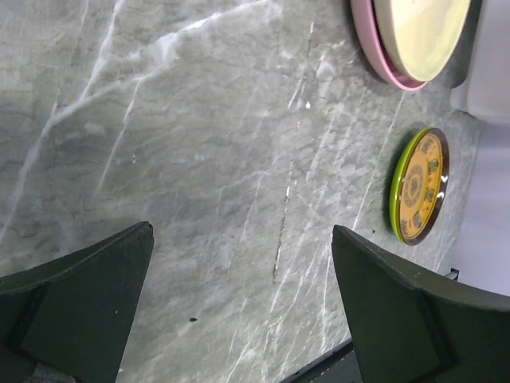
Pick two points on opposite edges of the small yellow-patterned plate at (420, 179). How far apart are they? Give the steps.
Real size ~ 14.6 cm
Edge pixels: (406, 243), (432, 128)
Apparent size = sqrt((432 - 406)**2 + (243 - 128)**2) = 118 px
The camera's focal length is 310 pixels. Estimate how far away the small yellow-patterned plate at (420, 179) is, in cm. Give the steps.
Distance = focal length * real size / apparent size = 310 * 14.6 / 118 = 38.4 cm
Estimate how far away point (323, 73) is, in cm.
24.9
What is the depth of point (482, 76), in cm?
42.3
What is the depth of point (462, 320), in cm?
5.5
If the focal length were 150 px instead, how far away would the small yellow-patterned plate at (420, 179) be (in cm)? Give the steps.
Distance = focal length * real size / apparent size = 150 * 14.6 / 118 = 18.6 cm
